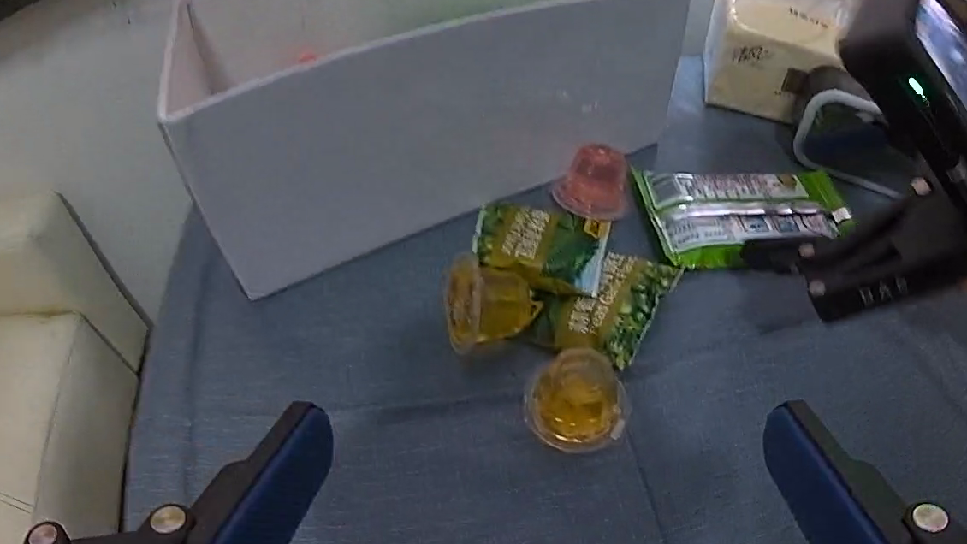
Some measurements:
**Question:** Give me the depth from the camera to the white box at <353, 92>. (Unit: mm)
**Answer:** Roughly 207 mm

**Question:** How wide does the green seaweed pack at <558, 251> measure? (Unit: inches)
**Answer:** Roughly 2.6 in

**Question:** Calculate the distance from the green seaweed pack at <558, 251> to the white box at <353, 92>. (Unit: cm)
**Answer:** Roughly 12.3 cm

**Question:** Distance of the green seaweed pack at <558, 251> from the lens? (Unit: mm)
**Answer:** Roughly 261 mm

